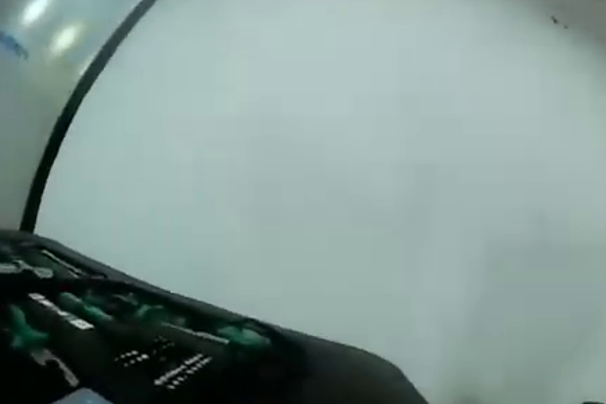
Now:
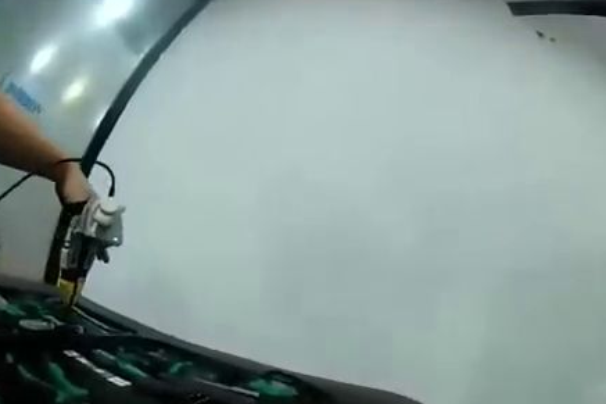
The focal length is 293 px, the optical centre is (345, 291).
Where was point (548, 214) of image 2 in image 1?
[539, 193]
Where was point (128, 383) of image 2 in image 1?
[90, 326]
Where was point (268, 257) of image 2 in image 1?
[248, 204]
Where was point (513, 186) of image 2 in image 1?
[508, 160]
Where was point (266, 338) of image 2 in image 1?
[240, 287]
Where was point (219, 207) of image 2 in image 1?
[203, 151]
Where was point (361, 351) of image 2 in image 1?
[336, 307]
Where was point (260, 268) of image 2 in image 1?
[239, 215]
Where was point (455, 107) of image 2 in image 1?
[458, 75]
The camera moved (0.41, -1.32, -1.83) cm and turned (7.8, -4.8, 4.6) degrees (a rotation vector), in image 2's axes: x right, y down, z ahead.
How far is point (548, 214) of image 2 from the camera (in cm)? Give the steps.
In image 1: (539, 193)
Lens distortion: too large to triangulate
Estimated depth: about 62.6 cm
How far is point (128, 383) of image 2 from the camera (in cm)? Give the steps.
In image 1: (90, 326)
Lens distortion: too large to triangulate
Estimated depth: about 20.2 cm
